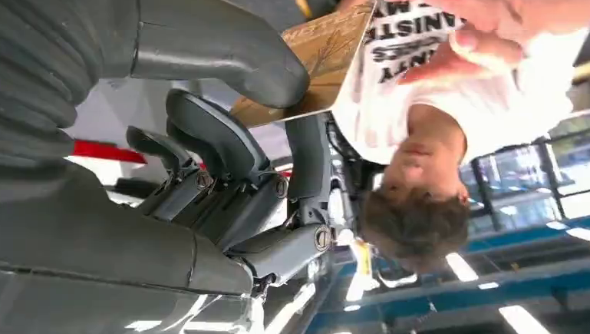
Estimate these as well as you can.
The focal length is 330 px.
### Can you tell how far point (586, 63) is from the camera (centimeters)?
198.5

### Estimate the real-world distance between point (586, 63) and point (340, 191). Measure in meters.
1.723

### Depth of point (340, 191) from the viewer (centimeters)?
187.9

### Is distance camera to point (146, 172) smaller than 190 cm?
Yes.

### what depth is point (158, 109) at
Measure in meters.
1.283

